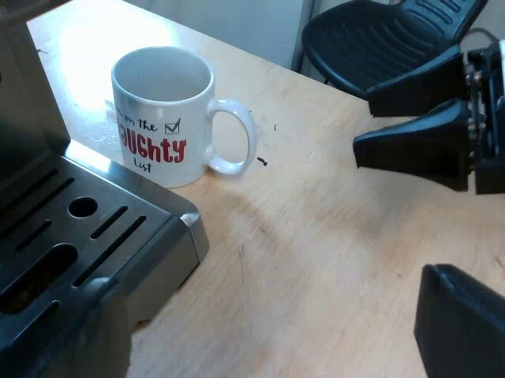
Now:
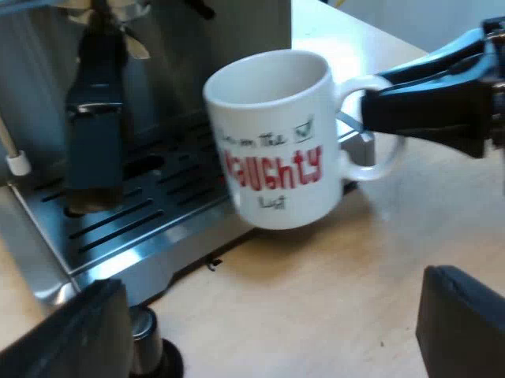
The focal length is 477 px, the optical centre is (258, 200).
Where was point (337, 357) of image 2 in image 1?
out of view
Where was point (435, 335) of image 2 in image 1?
on the gripper
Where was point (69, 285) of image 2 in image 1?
out of view
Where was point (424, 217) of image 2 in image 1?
[280, 298]
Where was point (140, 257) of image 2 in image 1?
out of view
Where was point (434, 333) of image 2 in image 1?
on the gripper
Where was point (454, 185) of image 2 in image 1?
[304, 237]
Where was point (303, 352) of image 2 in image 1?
out of view
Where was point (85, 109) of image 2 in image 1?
out of view
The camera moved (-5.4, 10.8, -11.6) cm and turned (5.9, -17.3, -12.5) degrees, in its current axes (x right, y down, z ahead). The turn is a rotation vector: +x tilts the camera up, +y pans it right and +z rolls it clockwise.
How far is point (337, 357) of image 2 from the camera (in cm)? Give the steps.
Match in image 1: out of view, so can't triangulate
Depth by eye ≈ 34.3 cm
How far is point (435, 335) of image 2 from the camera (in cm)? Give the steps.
Match in image 1: it moves with the camera, so can't triangulate
Depth by eye ≈ 11.1 cm
